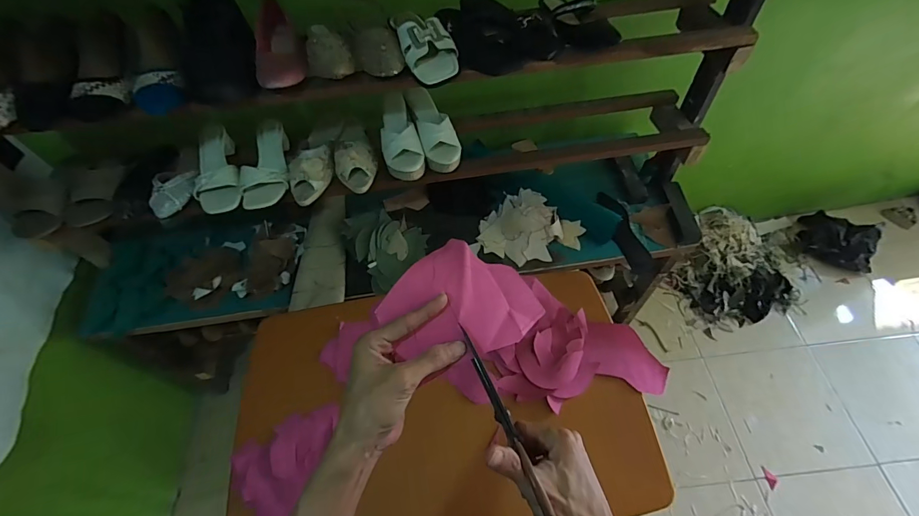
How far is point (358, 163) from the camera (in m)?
0.88
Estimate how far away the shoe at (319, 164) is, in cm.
89.8
